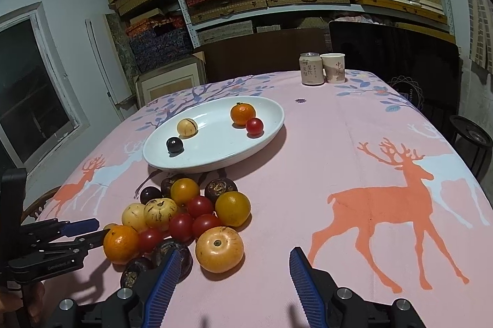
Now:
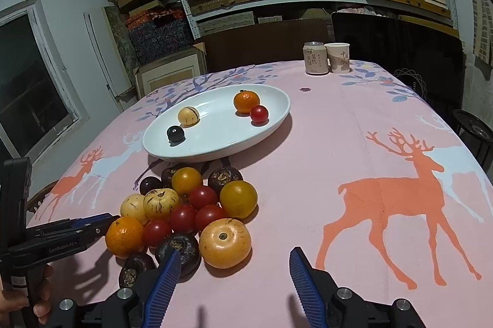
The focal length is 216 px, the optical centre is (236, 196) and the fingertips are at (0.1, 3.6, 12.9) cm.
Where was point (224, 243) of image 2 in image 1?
[218, 249]
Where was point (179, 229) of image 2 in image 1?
[177, 237]
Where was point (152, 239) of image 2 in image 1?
[146, 247]
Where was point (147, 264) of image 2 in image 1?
[147, 266]
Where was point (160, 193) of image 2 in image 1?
[160, 203]
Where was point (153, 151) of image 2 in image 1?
[152, 161]
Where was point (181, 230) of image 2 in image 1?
[178, 237]
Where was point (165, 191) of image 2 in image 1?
[164, 200]
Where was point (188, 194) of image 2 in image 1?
[186, 203]
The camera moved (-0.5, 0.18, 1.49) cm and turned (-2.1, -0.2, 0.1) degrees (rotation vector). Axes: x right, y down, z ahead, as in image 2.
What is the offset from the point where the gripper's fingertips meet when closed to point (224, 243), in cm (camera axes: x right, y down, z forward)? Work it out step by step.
In image 1: (218, 249)
Lens distortion: small
Corrected for the turn = (218, 249) rotated by (2.1, 0.2, -0.1) degrees = (219, 241)
Disparity in x = 219 − 224 = -5 px, too small to triangulate
Depth ≈ 16.8 cm
Right of the camera = (x − centre x) × depth ÷ focal length = (224 − 236) × 16.8 ÷ 216 = -0.9 cm
Down from the camera = (y − centre y) × depth ÷ focal length = (243 − 196) × 16.8 ÷ 216 = 3.7 cm
Offset = (right, down, depth) − fingertips = (-0.9, 3.7, 16.8) − (0.1, 3.6, 12.9) = (-1.0, 0.1, 3.9) cm
Would closing now pinch that exact spot? no
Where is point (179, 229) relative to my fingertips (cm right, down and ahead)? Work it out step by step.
In image 1: (177, 237)
Lens distortion: small
Corrected for the turn = (177, 237) rotated by (2.1, 0.2, -0.1) degrees = (178, 229)
Disparity in x = 178 − 179 = -1 px, too small to triangulate
Depth ≈ 20.7 cm
Right of the camera ≈ -5.6 cm
Down from the camera ≈ 3.3 cm
Offset = (right, down, depth) − fingertips = (-5.6, 3.3, 20.7) − (0.1, 3.6, 12.9) = (-5.7, -0.3, 7.8) cm
Would closing now pinch that exact spot? no
